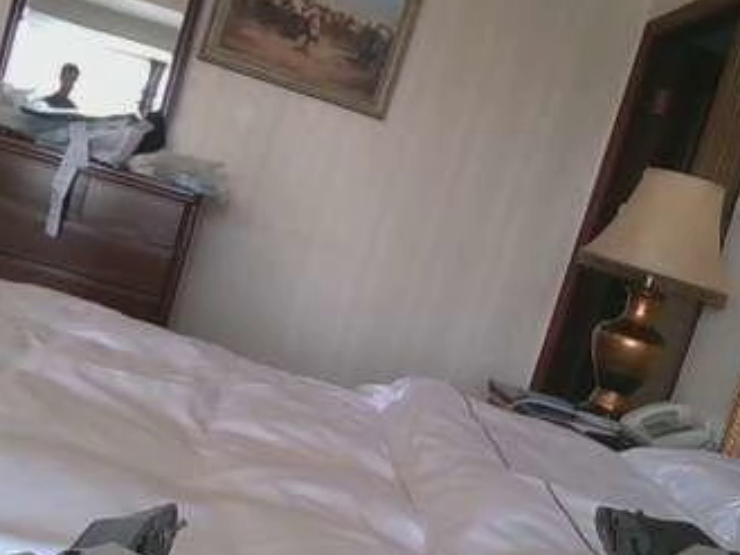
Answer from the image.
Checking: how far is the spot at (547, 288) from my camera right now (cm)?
Approx. 393.8 cm.
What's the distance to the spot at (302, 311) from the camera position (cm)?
Approx. 380.9 cm.
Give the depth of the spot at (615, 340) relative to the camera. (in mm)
Approx. 2579 mm.
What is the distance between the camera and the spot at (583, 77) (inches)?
Approx. 152.4 in.
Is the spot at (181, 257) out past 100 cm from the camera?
Yes.
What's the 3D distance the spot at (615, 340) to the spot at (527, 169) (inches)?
Approx. 57.3 in.
